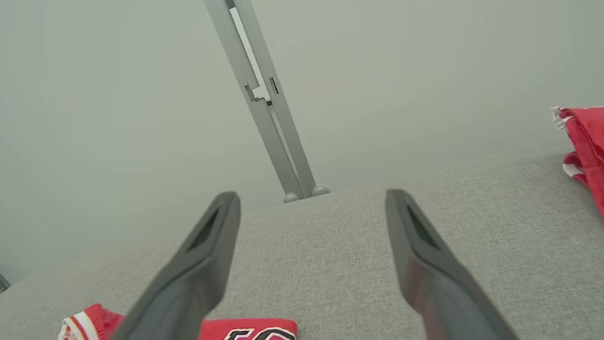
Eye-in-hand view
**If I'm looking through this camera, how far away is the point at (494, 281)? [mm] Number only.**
275

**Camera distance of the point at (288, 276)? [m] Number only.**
0.358

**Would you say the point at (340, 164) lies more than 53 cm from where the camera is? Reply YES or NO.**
YES

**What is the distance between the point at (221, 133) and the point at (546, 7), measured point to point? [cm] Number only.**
67.4

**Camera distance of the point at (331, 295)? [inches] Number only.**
12.5

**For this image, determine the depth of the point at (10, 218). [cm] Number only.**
101.7

